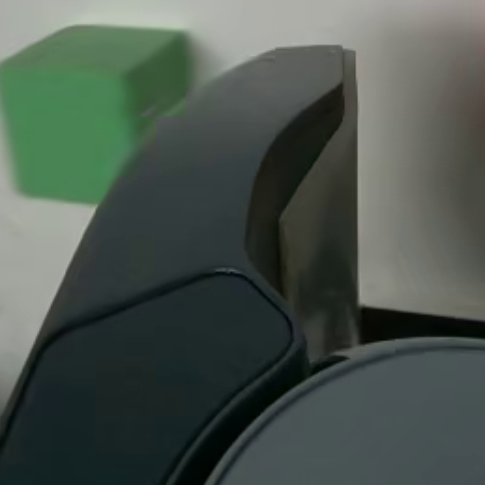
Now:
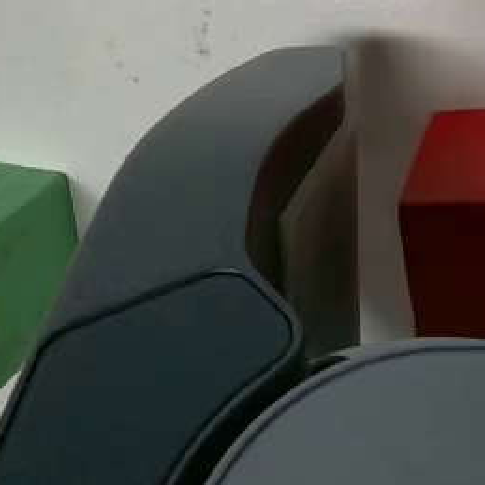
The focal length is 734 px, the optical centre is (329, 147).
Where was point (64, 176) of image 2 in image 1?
[182, 34]
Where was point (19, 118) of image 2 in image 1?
out of view
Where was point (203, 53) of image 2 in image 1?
out of view
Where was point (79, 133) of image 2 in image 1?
out of view
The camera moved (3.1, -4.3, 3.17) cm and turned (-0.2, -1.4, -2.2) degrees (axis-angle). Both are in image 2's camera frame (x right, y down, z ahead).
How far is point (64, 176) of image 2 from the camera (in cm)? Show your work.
Same point in image 1: (182, 34)
Lens distortion: small
With the camera's turn undone = (182, 34) rotated by (0.2, 1.4, 2.2) degrees = (205, 27)
Shift in y = 27 − 176 = -149 px
Pixels from centre = 27 − 147 = -120 px
Depth = (focal length × move down − pixels from centre × move ahead) / shift = (734 × (-4.3) − (-120) × 3.17) / (-149) = (-3156.2 − (-380.4)) / (-149) = -2775.8 / (-149) = 18.6 cm
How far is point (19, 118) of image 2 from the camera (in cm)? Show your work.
Same point in image 1: out of view, so can't triangulate
Depth ≈ 18.2 cm
